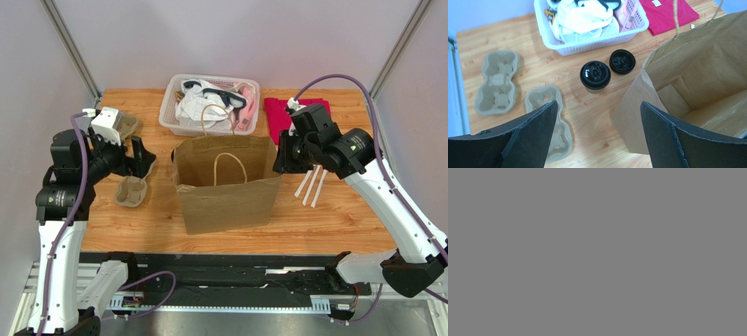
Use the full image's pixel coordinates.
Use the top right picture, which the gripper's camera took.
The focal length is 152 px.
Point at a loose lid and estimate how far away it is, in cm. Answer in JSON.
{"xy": [622, 61], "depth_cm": 53.7}
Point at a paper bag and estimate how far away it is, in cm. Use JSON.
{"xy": [693, 70], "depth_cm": 41.9}
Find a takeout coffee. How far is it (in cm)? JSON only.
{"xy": [595, 74], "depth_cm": 42.2}
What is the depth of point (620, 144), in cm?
45.5
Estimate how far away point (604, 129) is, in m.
0.469
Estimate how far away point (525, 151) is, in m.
0.086
